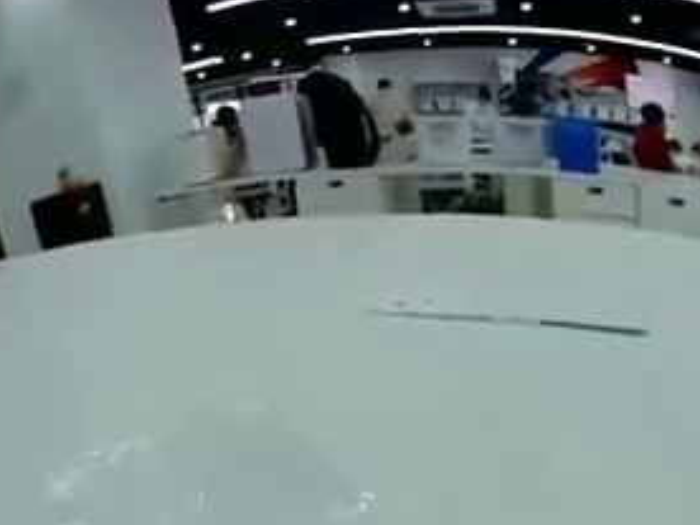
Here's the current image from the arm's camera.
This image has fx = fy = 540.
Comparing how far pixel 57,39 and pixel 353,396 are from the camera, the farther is pixel 57,39.
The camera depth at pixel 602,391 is 38 cm.
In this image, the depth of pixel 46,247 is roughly 238 cm.
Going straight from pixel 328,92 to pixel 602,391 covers 237 cm.
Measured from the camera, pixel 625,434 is 32 cm away.
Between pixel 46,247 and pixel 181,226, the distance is 71 cm.
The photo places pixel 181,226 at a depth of 276 cm.
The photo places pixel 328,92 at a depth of 254 cm.
